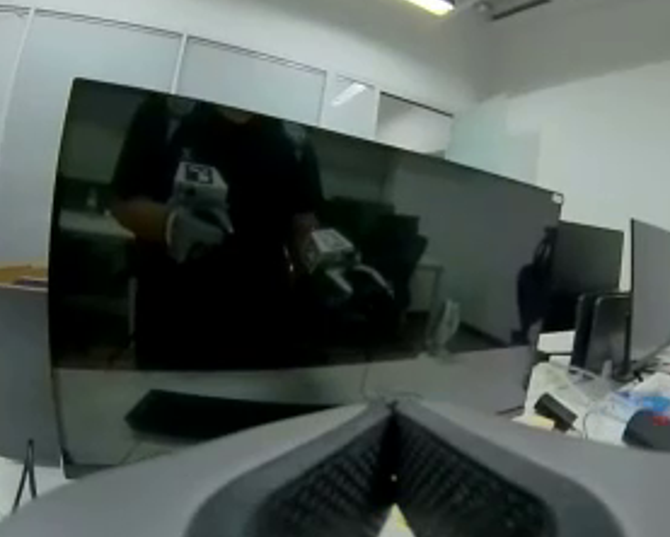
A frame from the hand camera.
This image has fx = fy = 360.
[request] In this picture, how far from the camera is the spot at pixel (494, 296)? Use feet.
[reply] 1.5 feet
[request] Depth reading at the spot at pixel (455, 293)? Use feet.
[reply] 1.4 feet
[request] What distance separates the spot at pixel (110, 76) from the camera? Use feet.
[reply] 7.2 feet
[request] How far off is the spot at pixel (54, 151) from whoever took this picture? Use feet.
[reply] 7.1 feet
